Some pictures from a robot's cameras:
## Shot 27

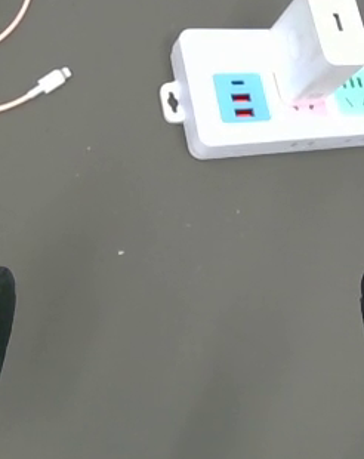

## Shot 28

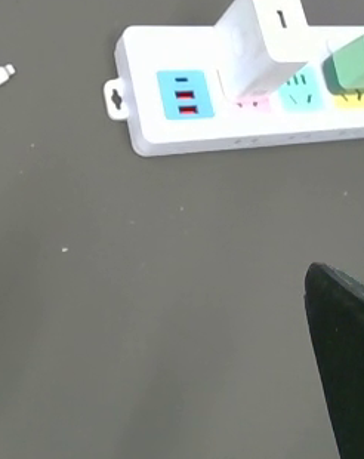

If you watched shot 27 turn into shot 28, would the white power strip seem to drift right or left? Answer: left
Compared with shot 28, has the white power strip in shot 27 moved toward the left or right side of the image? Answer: right
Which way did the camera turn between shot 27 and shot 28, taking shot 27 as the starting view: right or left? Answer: right
